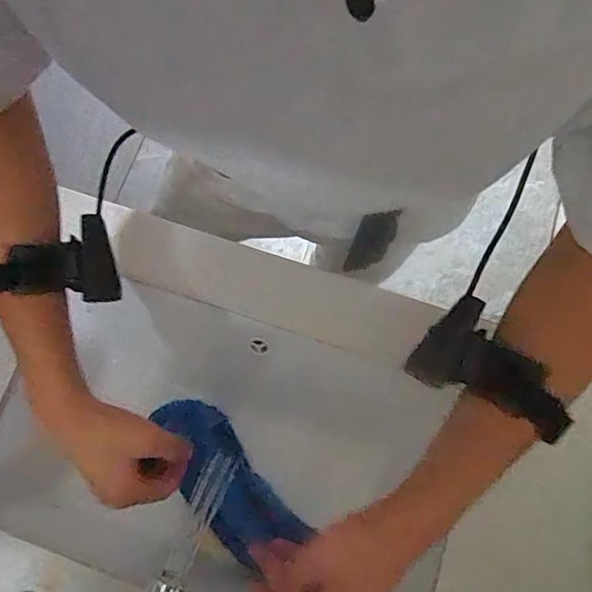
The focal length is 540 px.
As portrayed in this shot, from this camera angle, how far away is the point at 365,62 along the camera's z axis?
25.4 cm

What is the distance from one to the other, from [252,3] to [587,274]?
266 mm

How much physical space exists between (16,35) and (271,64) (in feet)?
0.466

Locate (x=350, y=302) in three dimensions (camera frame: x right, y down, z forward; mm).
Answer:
(55, 5, 562)

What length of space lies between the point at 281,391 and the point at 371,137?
0.330 m

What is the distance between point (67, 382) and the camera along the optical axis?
0.405 meters

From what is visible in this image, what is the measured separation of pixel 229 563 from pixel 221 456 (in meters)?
0.105

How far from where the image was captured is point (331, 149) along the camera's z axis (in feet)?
1.157

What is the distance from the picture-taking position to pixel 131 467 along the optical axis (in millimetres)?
428

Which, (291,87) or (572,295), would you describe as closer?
(291,87)

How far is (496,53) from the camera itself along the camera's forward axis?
0.767 ft

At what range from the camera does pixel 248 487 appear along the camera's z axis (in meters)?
0.583

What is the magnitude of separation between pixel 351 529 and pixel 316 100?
0.285 m

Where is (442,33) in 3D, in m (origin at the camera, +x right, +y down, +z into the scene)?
(0.062, -0.112, 0.227)

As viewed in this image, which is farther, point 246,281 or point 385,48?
point 246,281

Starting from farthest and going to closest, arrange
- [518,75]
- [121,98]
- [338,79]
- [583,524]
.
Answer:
[583,524] → [121,98] → [338,79] → [518,75]

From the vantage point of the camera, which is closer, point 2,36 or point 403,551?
point 2,36

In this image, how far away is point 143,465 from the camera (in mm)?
436

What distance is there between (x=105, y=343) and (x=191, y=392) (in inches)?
4.57

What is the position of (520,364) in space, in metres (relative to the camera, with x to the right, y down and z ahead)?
(0.146, 0.044, 0.362)

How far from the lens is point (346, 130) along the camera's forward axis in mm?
323

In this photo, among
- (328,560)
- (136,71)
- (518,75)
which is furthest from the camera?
(328,560)

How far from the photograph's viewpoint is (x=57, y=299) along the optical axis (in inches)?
16.17
